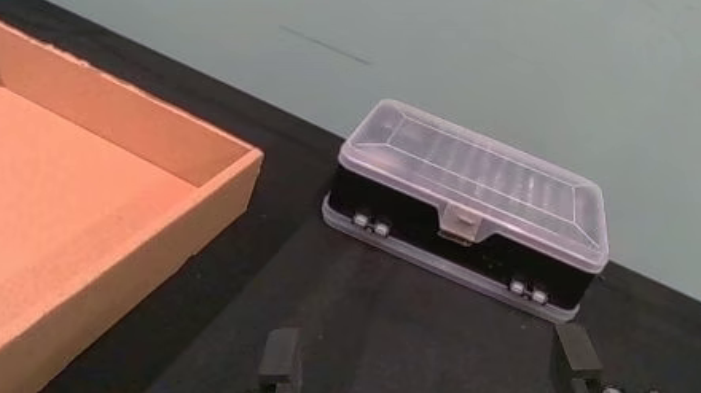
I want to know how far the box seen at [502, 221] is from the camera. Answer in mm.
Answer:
around 337 mm
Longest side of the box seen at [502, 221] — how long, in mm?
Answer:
around 154 mm
